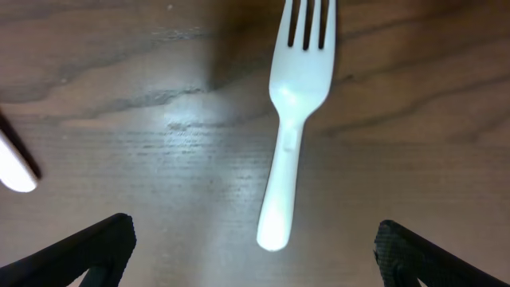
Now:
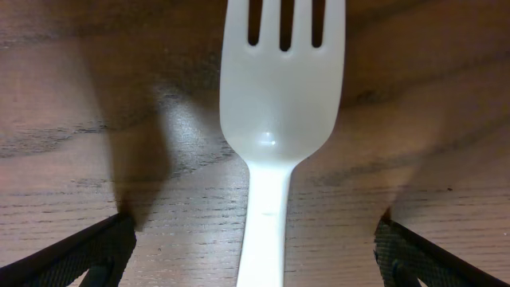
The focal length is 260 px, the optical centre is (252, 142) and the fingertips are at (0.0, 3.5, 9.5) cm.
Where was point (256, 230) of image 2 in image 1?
[279, 162]
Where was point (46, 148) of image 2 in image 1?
[160, 102]
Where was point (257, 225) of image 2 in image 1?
[280, 158]
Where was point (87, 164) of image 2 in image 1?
[181, 114]
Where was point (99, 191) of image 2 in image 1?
[182, 133]
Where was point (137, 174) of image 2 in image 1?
[209, 122]
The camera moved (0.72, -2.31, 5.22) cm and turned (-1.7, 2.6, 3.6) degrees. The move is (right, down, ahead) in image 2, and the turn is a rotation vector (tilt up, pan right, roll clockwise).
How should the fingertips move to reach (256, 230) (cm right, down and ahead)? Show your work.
Same point in image 1: (279, 162)
Lens distortion: small
Without the rotation = (279, 162) rotated by (1.7, -2.6, -3.6) degrees = (268, 153)
Shift in y = 153 - 230 = -77 px
Pixels from centre = 153 - 142 = 11 px
Depth = (focal length · move down - pixels from centre · move ahead) / shift = (260 · (-2.31) - 11 · 5.22) / (-77) = (-600.6 - 57.42) / (-77) = -658.02 / (-77) = 8.5 cm
Right of the camera = (x - centre x) · depth / focal length = (256 - 252) · 8.5 / 260 = 0.1 cm
Down from the camera = (y - centre y) · depth / focal length = (230 - 142) · 8.5 / 260 = 2.9 cm
From the fingertips = (right, down, depth) - fingertips = (0.1, 2.9, 8.5) - (0.0, 3.5, 9.5) = (0.1, -0.6, -1.0) cm
Would closing now pinch that exact spot? yes
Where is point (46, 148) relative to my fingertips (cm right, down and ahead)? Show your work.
Same point in image 1: (160, 102)
Lens distortion: small
Without the rotation = (160, 102) rotated by (1.7, -2.6, -3.6) degrees = (143, 100)
Shift in x = 143 - 46 = 97 px
Pixels from centre = 143 - 252 = -109 px
Depth = (focal length · move right - pixels from centre · move ahead) / shift = (260 · 0.72 - (-109) · 5.22) / 97 = (187.2 - (-568.98)) / 97 = 756.18 / 97 = 7.8 cm
Right of the camera = (x - centre x) · depth / focal length = (46 - 252) · 7.8 / 260 = -6.2 cm
Down from the camera = (y - centre y) · depth / focal length = (148 - 142) · 7.8 / 260 = 0.2 cm
From the fingertips = (right, down, depth) - fingertips = (-6.2, 0.2, 7.8) - (0.0, 3.5, 9.5) = (-6.2, -3.3, -1.7) cm
Would closing now pinch that exact spot? no
